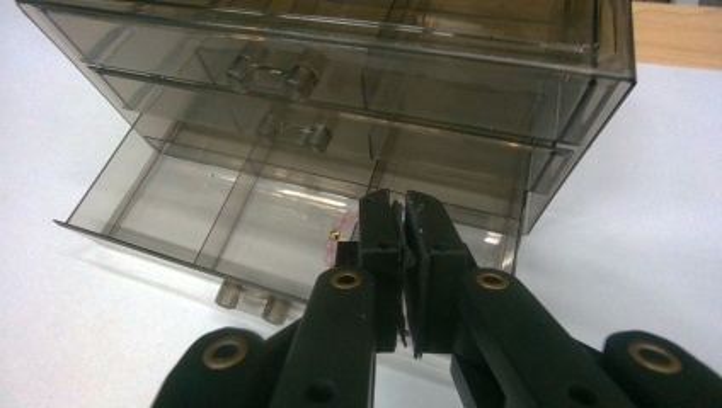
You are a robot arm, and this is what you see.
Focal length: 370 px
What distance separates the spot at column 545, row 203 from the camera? About 0.16m.
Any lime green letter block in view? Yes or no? No.
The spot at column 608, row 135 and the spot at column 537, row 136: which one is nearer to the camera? The spot at column 537, row 136.
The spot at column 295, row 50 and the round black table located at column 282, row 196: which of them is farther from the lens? Not in frame.
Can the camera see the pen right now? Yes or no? No.
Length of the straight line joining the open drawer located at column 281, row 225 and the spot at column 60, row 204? About 0.15m.
